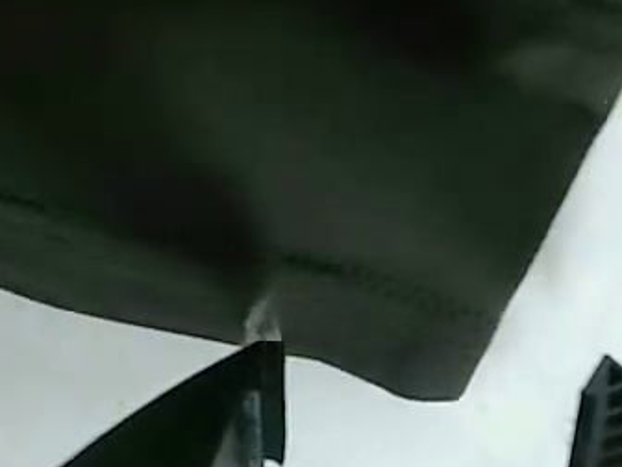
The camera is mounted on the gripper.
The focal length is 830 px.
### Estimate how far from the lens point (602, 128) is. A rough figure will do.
4 inches

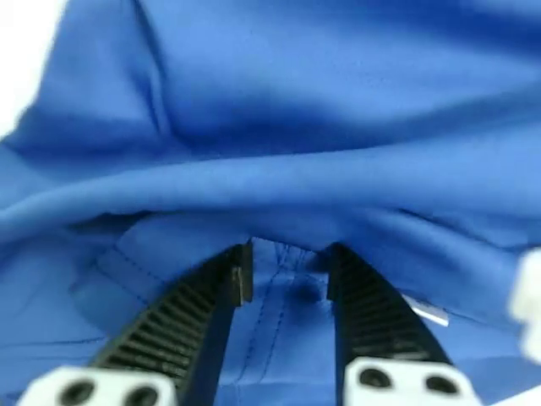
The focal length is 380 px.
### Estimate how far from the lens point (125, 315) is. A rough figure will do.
5 inches

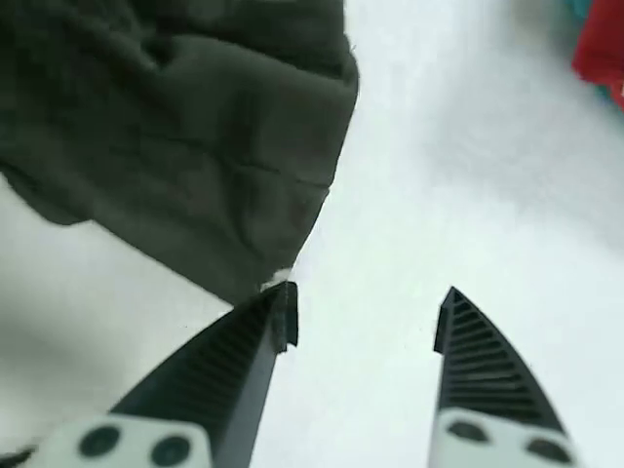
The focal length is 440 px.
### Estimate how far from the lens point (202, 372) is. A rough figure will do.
4 inches

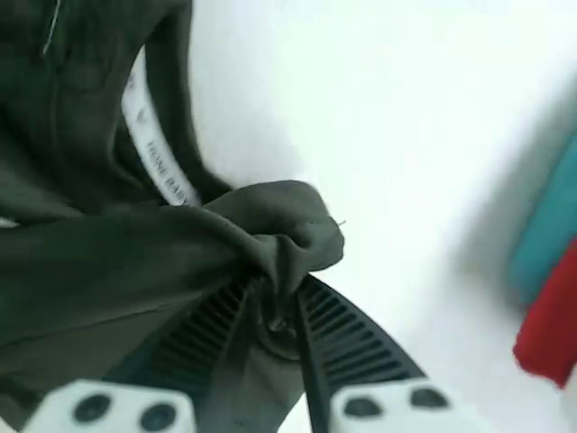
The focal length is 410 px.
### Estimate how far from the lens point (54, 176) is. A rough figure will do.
6 inches

